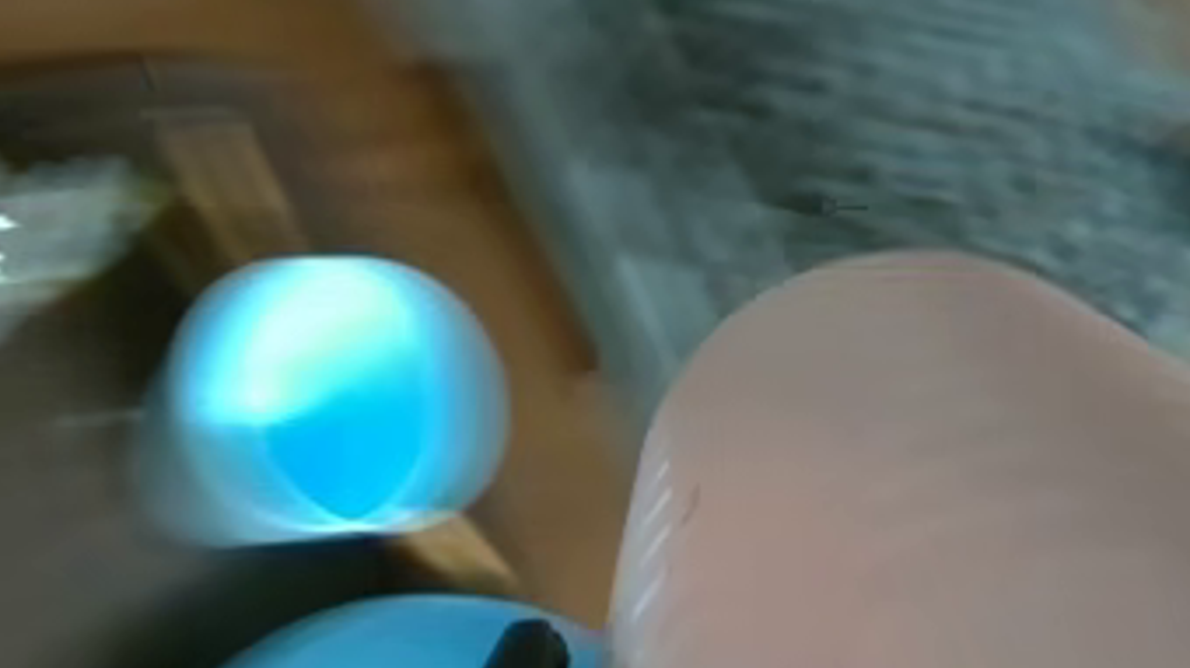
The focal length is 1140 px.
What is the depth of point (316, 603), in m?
0.37
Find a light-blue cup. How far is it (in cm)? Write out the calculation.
Location: (327, 417)
Edge pixels: (307, 256), (333, 535)
Apparent size = √((333 − 307)² + (535 − 256)²) = 280 px
Actual size ≈ 7.6 cm
Distance = focal length × actual size ÷ apparent size = 1140 × 7.6 ÷ 280 = 30.9 cm
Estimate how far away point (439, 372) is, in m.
0.33
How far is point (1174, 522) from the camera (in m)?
0.07
